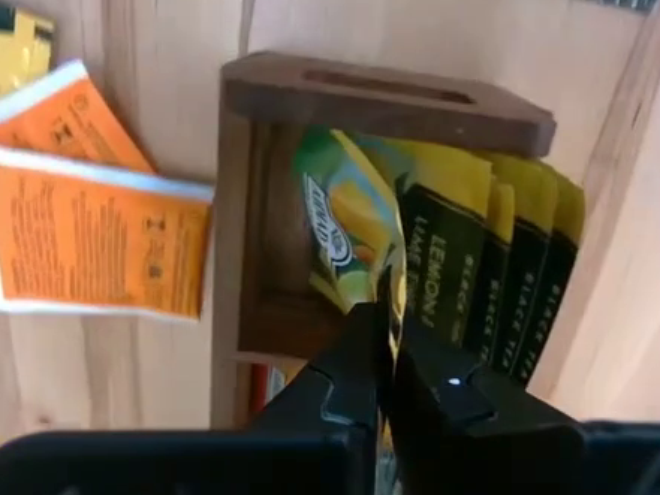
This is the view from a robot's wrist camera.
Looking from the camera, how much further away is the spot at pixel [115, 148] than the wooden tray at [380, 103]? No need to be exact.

roughly 0.06 m

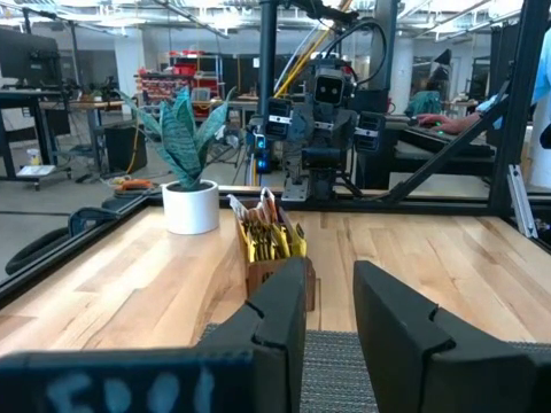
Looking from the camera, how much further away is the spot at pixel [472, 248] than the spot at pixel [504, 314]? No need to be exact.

roughly 0.12 m

